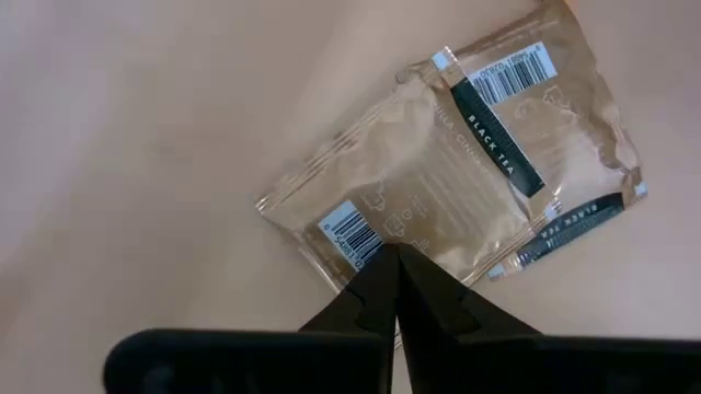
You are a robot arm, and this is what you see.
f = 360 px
distance camera the point at 256,103
Round it.
Answer:
10 cm
The point at 268,224 and the point at 364,286: which is further from the camera?
Answer:
the point at 268,224
Tell me the distance from the camera to the point at 152,42. Round it.
Answer:
10 cm
Which is at a greater distance from the camera, the point at 587,88 or the point at 371,321?
Answer:
the point at 587,88
